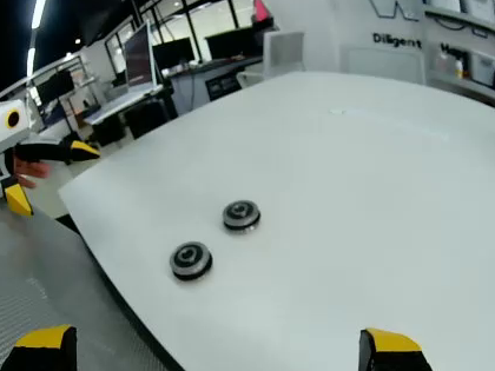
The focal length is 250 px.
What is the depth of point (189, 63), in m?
2.509
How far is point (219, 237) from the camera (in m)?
0.284
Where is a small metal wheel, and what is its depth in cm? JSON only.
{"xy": [192, 257], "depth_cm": 24.6}
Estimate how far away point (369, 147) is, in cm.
36.3
